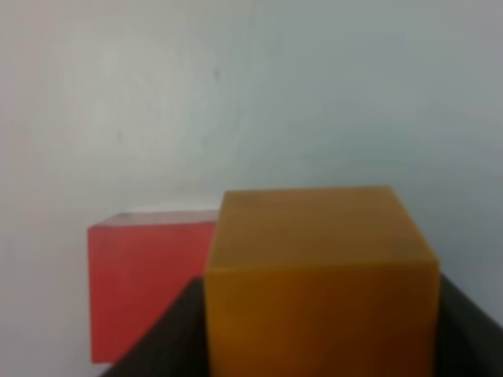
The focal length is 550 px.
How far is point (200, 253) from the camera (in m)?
0.167
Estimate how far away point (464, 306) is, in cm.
9.8
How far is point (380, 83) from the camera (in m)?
0.210
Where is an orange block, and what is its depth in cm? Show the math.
Position in the image: (323, 276)
Opposite edges: (205, 282), (438, 282)
Size in the image = 438 − 205 = 233 px
Real size ≈ 4.0 cm
Depth = focal length × real size / size in the image = 550 × 4.0 / 233 = 9.4 cm
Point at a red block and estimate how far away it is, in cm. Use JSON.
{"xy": [146, 256], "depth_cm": 16.6}
